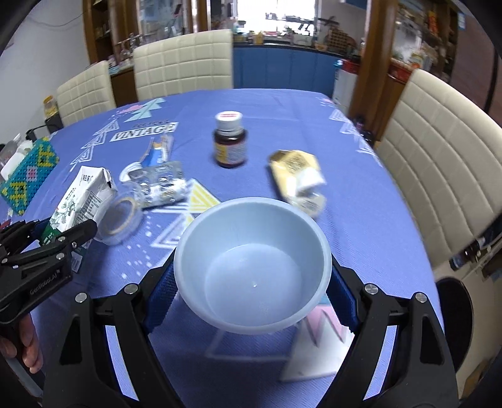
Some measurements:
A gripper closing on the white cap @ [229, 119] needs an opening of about 0.029 m.
